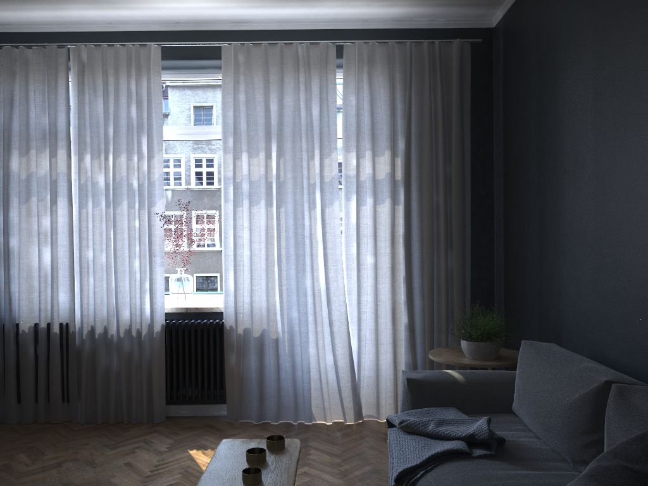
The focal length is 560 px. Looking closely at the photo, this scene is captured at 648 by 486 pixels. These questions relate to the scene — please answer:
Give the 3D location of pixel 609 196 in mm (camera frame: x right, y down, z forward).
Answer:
(1324, -258, 2606)

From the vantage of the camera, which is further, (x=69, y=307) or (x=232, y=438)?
(x=69, y=307)

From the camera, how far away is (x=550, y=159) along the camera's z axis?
10.7 feet

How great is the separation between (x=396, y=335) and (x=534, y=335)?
0.98 meters

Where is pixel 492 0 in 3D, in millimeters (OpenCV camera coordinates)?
(1182, -1764, 3932)

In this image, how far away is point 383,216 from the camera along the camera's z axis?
4098 millimetres

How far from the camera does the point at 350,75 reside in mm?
4121

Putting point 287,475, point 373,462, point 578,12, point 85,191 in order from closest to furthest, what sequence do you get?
point 287,475, point 578,12, point 373,462, point 85,191

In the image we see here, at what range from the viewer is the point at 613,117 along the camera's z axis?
2558 millimetres

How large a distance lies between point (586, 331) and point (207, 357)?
2.62 metres

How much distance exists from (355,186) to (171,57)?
5.67 ft

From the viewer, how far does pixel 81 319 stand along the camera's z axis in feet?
13.4

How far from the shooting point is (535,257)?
351 centimetres

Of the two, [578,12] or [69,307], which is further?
[69,307]

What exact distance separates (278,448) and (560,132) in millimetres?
2291

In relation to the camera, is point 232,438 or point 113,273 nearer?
point 232,438

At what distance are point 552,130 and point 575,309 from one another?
104 cm

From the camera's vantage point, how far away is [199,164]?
4.51 metres

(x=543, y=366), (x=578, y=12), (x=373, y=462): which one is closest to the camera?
(x=543, y=366)

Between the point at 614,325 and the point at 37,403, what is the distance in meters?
3.89

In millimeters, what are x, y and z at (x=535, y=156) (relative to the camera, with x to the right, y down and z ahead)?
(1316, -595, 3499)

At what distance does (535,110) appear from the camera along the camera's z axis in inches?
137

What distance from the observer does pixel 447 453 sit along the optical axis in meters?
2.33
